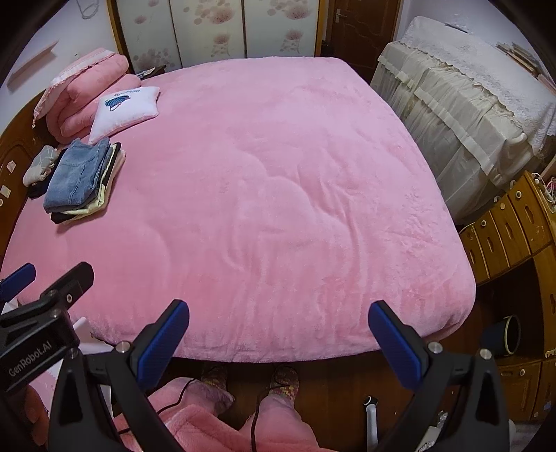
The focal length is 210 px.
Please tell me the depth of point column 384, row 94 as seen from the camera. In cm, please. ~140.0 cm.
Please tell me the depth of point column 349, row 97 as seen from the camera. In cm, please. ~78.7 cm.
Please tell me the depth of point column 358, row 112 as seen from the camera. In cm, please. ~71.8 cm.
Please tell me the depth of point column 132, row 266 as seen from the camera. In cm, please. ~40.8 cm.
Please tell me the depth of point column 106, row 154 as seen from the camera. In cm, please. ~49.0 cm.
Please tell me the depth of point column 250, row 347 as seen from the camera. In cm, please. ~37.1 cm.
